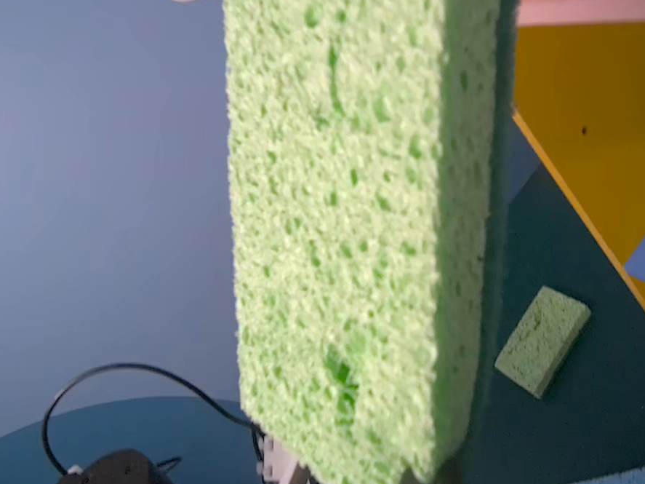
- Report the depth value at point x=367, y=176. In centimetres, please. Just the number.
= 8.3
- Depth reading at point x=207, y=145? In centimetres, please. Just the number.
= 68.0
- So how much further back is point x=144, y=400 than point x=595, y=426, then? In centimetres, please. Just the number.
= 28.9
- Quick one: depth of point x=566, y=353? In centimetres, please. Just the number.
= 54.9
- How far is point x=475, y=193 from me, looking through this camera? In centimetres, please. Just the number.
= 7.5
